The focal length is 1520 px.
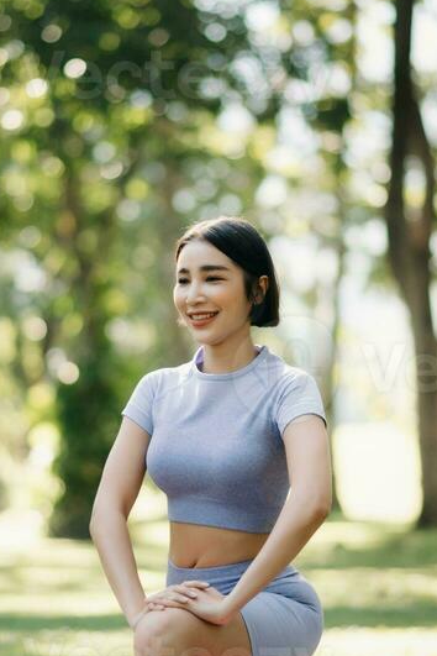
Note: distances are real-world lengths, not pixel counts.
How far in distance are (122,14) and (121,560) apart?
1086 centimetres

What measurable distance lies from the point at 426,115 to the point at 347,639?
13320 millimetres

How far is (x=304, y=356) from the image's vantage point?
8995 millimetres

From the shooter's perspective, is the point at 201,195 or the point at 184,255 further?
the point at 201,195

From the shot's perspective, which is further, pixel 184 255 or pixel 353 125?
pixel 353 125

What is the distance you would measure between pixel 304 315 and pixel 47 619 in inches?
718

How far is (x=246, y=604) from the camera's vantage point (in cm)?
369

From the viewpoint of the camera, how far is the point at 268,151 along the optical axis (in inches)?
951

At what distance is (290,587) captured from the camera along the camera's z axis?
3.89m

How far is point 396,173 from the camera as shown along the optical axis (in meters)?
16.1

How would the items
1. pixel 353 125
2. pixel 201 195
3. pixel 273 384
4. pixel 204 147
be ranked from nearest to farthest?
pixel 273 384, pixel 353 125, pixel 204 147, pixel 201 195

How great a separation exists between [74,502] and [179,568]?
15.4 m

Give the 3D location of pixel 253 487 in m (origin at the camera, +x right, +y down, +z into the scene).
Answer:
(0.09, 0.41, 3.86)

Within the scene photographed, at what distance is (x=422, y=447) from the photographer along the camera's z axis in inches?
687

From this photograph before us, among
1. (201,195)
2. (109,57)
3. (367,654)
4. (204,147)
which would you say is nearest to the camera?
(367,654)

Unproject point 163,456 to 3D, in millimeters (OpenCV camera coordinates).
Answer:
(-142, 331, 3907)

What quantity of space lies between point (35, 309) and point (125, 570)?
26.4m

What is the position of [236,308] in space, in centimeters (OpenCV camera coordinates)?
(5, -5, 398)

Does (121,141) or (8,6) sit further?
(121,141)

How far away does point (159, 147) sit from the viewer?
20.3 meters

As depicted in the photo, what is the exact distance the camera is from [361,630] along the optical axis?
9.57 metres

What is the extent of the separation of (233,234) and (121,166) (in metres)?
17.6

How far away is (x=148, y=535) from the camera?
62.6 feet
